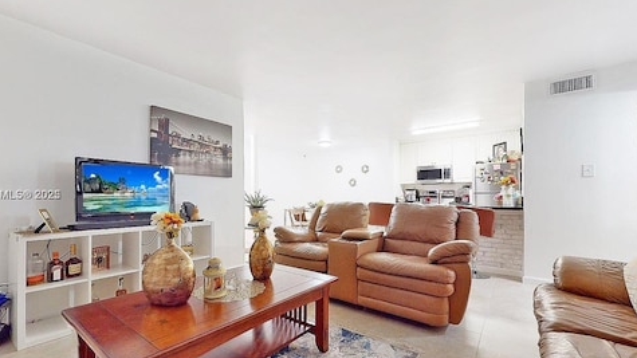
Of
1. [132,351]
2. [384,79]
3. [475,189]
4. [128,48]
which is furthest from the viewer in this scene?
[475,189]

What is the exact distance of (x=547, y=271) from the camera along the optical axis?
3.24m

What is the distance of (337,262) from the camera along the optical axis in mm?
2627

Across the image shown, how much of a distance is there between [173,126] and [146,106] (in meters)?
0.31

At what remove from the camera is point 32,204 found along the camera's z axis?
2286 mm

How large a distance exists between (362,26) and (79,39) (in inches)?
90.1

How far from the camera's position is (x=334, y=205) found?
3.56m

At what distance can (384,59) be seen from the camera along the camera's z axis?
2.89 m

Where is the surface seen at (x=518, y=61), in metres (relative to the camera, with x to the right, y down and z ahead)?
(1.88, -1.10, 2.92)

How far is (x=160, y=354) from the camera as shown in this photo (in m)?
1.01

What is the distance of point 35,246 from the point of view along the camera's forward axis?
7.29 ft

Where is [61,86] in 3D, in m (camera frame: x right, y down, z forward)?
(-2.07, -0.73, 2.48)

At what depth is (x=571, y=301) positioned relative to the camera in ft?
5.04

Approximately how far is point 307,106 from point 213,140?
56.1 inches

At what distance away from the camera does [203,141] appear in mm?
3522

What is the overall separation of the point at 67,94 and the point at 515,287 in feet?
15.1

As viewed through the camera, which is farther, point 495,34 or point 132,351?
point 495,34

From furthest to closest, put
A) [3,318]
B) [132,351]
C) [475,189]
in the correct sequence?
[475,189], [3,318], [132,351]

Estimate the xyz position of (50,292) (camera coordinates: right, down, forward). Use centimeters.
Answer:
(-208, 89, 229)

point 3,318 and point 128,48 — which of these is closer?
point 3,318

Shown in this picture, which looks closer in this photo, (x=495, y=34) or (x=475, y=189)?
(x=495, y=34)

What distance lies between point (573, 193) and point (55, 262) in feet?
15.5

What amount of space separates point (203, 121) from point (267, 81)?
883mm
